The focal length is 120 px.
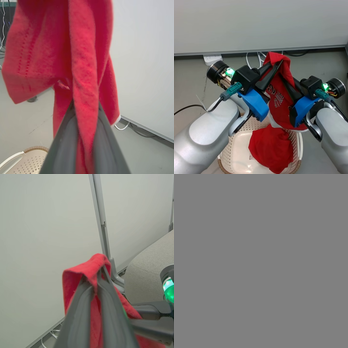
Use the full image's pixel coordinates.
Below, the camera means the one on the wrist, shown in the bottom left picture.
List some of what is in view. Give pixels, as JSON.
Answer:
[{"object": "clothing", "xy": [79, 275]}]

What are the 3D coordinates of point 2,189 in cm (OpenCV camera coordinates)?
(-28.4, -23.8, 39.9)

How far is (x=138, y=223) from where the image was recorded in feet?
3.043

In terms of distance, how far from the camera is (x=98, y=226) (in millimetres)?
681

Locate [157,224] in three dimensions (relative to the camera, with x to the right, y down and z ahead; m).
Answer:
(0.723, -0.380, 1.137)

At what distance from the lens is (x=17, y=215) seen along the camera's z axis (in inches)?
17.55

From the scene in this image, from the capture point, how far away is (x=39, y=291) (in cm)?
57.1

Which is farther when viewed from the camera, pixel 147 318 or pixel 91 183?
pixel 91 183

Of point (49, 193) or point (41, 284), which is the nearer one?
point (49, 193)

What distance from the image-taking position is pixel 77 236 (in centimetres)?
61.9

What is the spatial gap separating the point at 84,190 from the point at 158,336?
63.2 cm

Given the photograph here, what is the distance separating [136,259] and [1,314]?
0.629m

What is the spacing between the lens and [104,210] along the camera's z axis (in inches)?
27.05

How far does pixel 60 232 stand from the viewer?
55.9 cm

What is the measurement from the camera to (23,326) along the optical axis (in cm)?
56.5

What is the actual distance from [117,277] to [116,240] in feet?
0.910

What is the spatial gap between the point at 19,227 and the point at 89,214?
336mm
